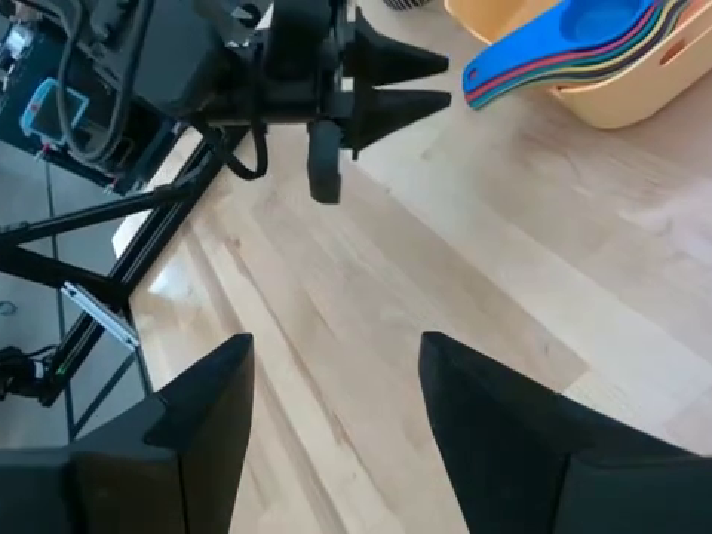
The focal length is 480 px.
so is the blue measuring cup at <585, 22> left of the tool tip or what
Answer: No.
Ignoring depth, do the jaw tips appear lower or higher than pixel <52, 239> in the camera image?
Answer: Lower.
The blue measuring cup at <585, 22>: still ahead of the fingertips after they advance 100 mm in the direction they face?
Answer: Yes.
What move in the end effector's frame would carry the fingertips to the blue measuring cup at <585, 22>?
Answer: 173 mm right / 96 mm up / 232 mm forward.
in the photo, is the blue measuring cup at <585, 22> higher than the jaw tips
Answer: Yes.
